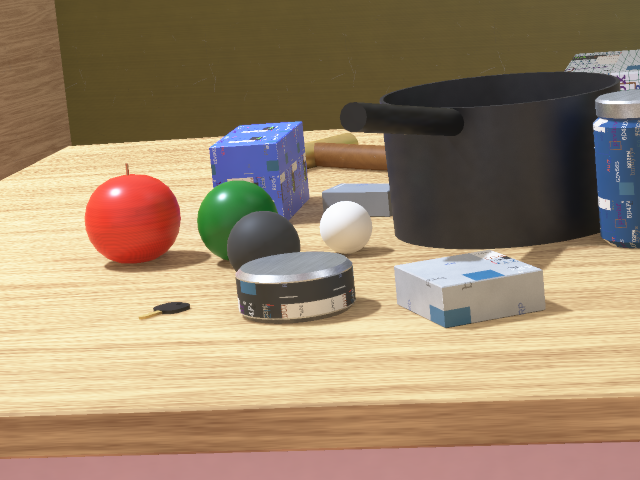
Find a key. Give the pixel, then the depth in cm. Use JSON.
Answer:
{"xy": [167, 309], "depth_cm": 147.3}

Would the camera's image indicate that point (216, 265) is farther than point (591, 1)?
No

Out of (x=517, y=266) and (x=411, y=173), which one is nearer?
(x=517, y=266)

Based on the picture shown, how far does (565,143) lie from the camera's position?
1.58 metres

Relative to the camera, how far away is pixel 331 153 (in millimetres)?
2040

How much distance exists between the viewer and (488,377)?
4.001ft

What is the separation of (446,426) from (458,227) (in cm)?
43.0

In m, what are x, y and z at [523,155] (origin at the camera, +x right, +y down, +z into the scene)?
(0.160, -0.067, 1.571)

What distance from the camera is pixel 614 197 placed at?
1.54m

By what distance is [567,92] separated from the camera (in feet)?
5.68

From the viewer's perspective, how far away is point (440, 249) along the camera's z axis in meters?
1.61

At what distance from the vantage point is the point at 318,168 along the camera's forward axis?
6.772 feet

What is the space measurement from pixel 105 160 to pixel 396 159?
70.1 centimetres

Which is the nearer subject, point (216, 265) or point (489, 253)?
point (489, 253)

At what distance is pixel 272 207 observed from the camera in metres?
1.62

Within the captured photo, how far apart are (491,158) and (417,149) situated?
6.5 centimetres

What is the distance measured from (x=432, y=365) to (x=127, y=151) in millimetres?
1112

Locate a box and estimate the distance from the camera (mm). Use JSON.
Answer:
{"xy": [265, 162], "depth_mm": 1761}

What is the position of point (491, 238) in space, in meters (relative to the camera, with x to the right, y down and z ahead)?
(0.137, -0.001, 1.588)
